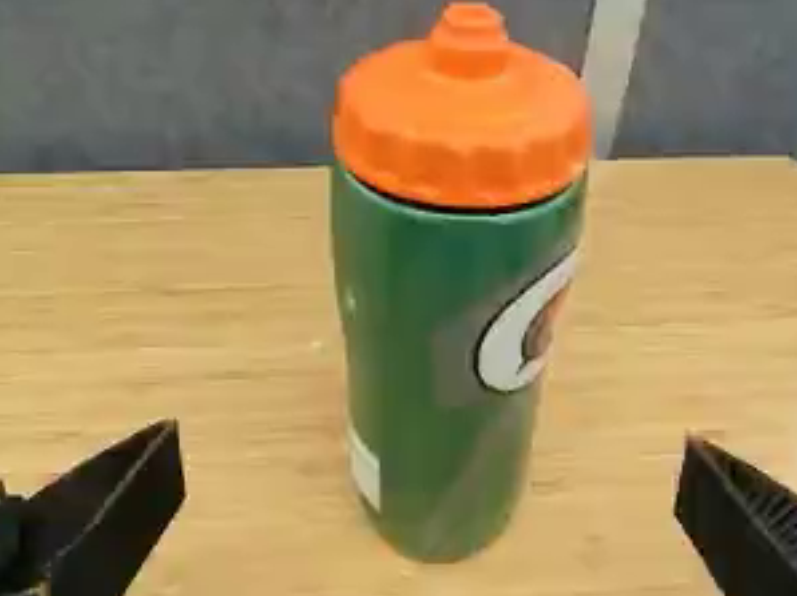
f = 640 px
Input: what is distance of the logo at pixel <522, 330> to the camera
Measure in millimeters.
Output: 192 millimeters
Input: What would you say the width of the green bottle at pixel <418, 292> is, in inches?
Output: 2.8 inches
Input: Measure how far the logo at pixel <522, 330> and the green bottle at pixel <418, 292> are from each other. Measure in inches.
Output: 1.4 inches
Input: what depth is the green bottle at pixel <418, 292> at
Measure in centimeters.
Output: 17.8 centimeters
